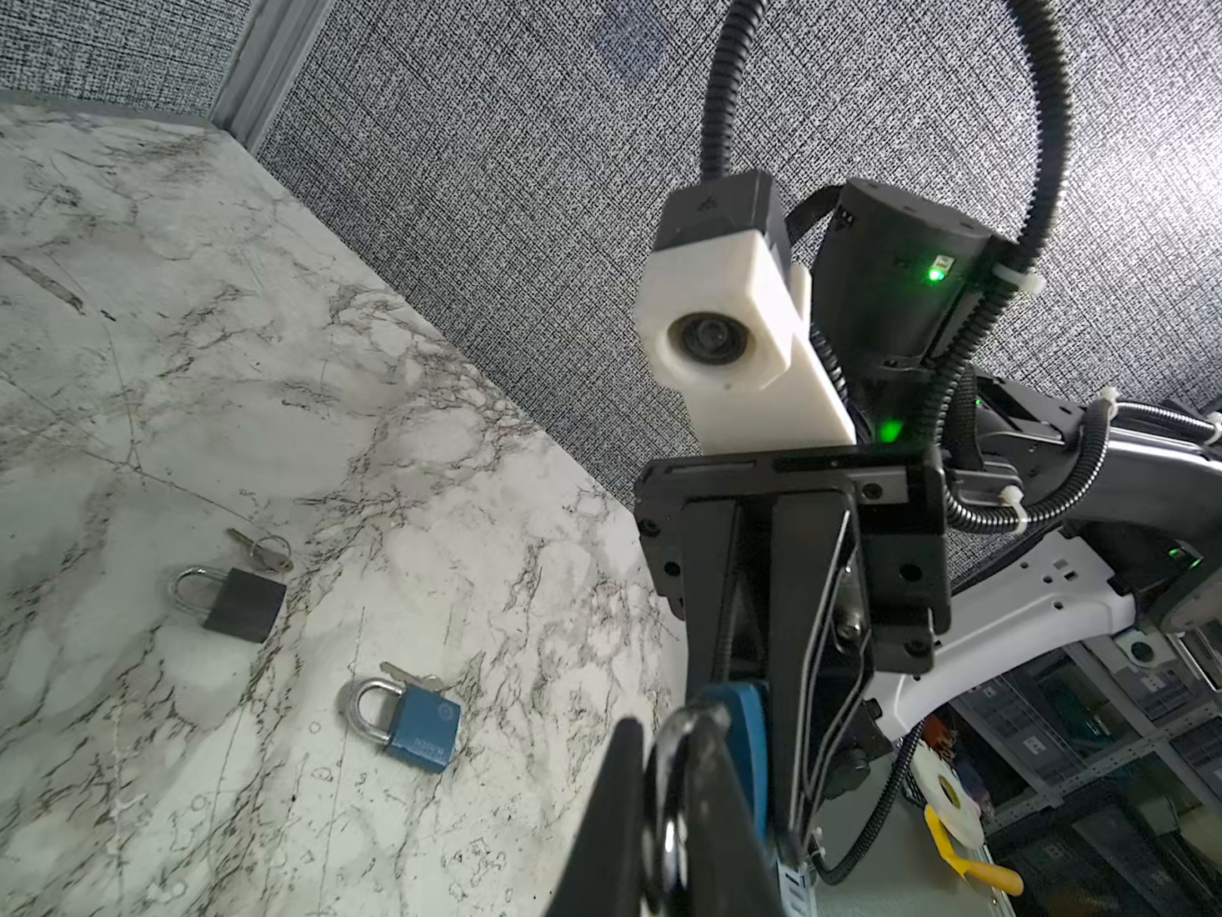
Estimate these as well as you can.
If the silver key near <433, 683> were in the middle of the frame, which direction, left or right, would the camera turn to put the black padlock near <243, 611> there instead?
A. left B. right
A
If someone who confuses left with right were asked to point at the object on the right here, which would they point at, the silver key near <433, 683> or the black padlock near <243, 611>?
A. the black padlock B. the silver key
A
